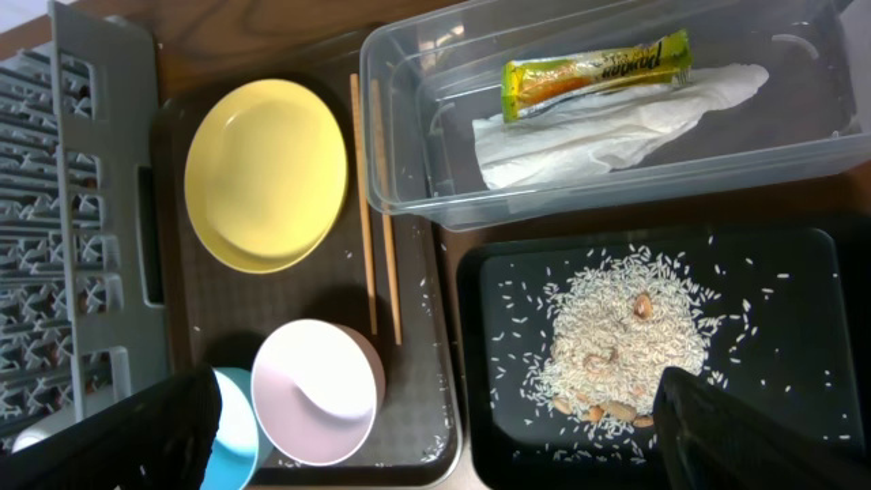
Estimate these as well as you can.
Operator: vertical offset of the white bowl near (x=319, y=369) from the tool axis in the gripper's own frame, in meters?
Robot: down 0.19
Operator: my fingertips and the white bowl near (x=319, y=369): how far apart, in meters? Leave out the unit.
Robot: 0.32
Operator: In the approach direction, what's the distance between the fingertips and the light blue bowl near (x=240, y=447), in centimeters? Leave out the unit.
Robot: 24
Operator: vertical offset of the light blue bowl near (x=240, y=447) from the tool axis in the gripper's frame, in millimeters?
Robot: down 295
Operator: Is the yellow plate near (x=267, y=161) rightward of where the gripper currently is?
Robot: No
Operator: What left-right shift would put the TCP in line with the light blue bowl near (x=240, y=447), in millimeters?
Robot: left 192
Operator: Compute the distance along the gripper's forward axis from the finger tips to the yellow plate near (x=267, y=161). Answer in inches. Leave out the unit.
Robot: 14
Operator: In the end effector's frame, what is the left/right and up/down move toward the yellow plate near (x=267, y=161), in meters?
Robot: left 0.17; down 0.04
